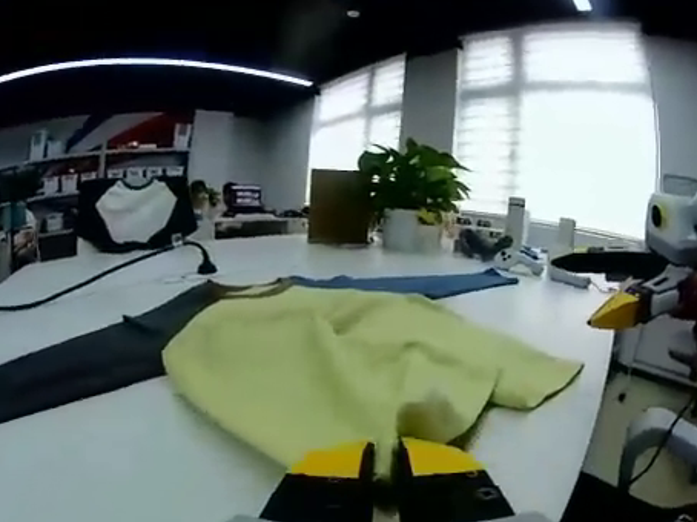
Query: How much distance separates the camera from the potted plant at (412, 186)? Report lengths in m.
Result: Roughly 0.97m
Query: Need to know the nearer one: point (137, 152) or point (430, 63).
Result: Point (430, 63)
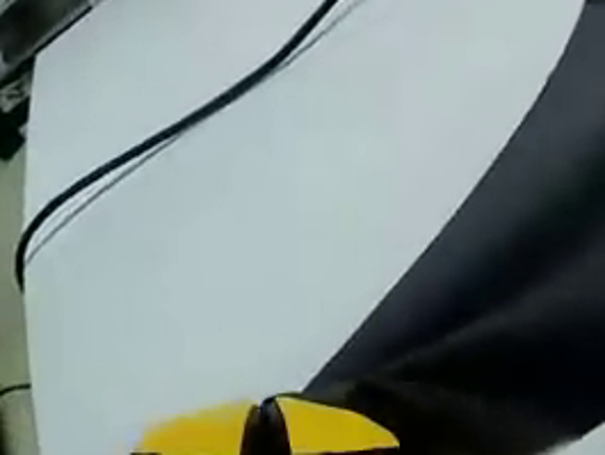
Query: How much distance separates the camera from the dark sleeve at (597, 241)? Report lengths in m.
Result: Roughly 0.13m
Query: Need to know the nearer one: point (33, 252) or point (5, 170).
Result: Point (33, 252)
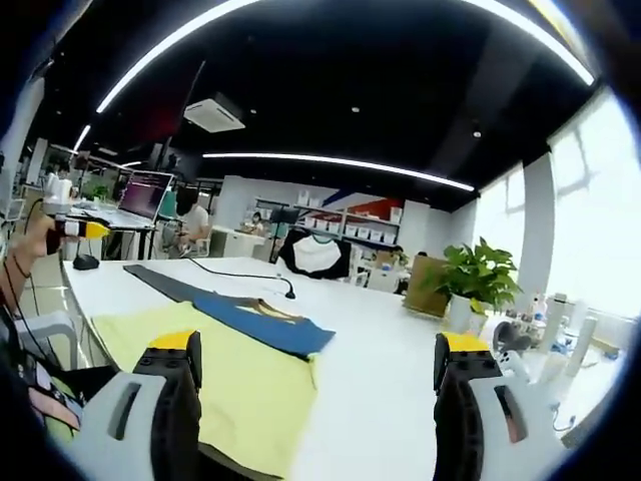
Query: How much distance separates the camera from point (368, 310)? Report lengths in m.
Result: Roughly 0.76m
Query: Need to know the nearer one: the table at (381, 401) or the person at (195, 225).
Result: The table
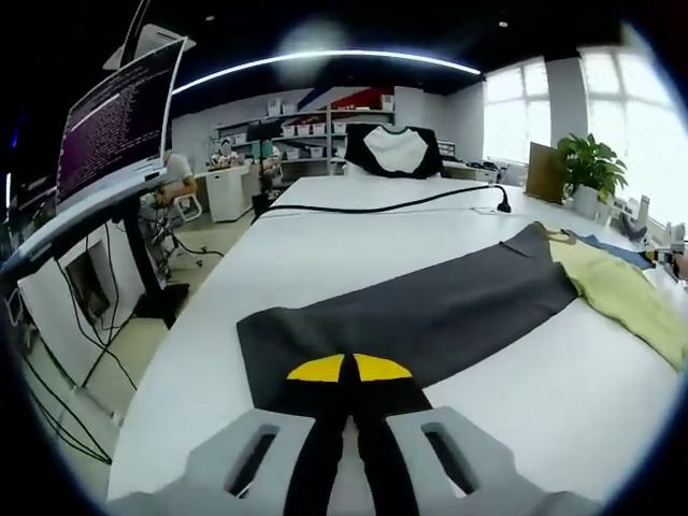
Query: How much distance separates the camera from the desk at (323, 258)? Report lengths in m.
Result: Roughly 0.24m
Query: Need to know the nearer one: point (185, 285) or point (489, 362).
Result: Point (489, 362)
